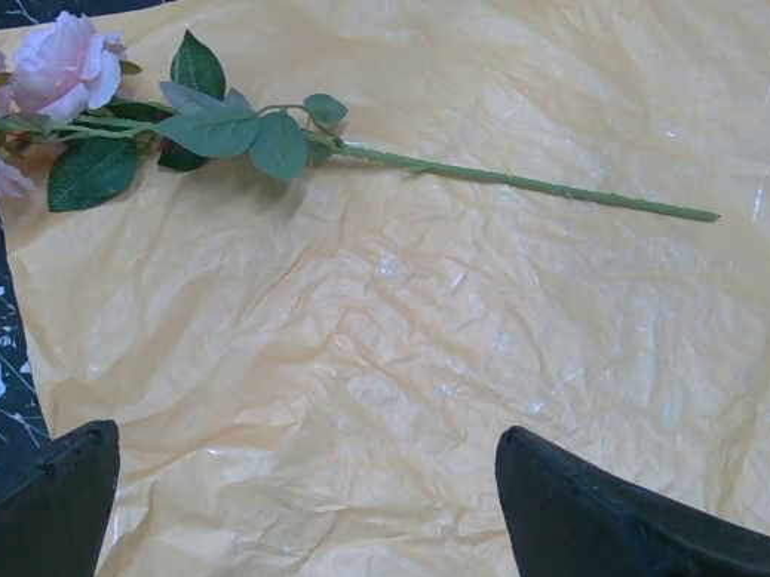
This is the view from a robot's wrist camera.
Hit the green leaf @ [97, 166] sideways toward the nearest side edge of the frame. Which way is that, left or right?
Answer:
left
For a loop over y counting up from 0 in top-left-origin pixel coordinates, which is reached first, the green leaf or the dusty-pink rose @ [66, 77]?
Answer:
the dusty-pink rose
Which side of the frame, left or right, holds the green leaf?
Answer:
left
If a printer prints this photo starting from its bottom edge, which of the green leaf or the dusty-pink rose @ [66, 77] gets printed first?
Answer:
the green leaf
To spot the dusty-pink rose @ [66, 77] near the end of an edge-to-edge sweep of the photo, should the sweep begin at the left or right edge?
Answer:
right
